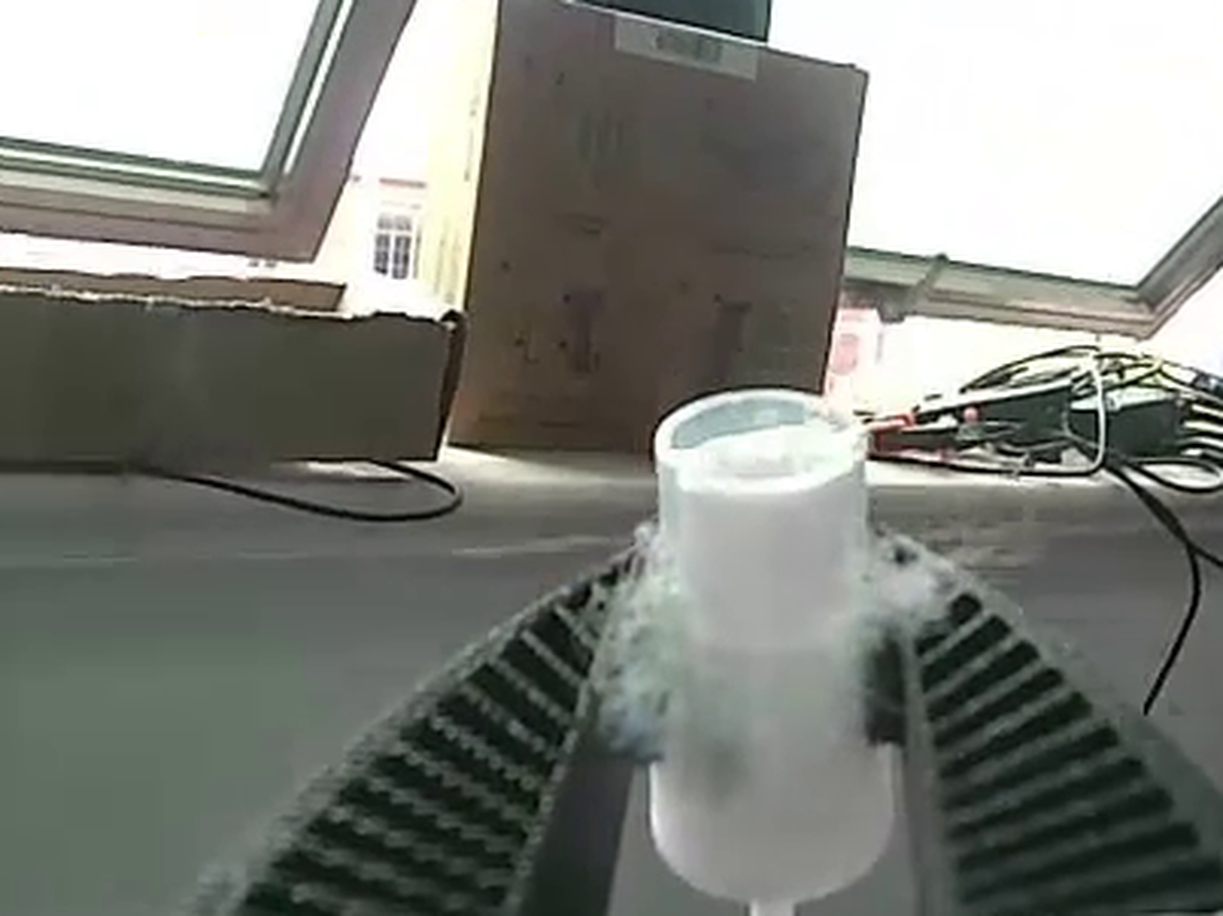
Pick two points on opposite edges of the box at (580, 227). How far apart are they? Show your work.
Real size ≈ 21.2 cm
Edges: (426, 208), (842, 260)
Size in pixels = √((842 − 426)² + (260 − 208)²) = 419 px
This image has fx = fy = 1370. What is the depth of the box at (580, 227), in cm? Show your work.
Depth = focal length × real size ÷ size in pixels = 1370 × 21.2 ÷ 419 = 69.3 cm
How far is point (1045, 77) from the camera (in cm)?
149.8
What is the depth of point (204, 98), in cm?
103.7
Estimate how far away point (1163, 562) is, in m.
0.81
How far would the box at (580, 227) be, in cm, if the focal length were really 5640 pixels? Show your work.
Depth = focal length × real size ÷ size in pixels = 5640 × 21.2 ÷ 419 = 285.4 cm
